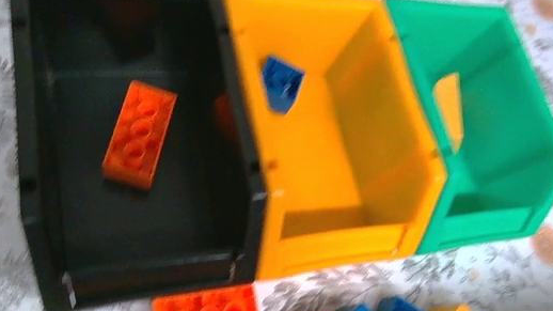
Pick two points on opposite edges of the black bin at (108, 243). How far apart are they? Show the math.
Physical size ≈ 11.6 cm
Opposite edges: (18, 143), (251, 132)
Size in pixels = √((251 - 18)² + (143 - 132)²) = 233 px
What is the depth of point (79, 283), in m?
0.217
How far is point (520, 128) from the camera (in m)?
0.323
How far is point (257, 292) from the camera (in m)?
0.286
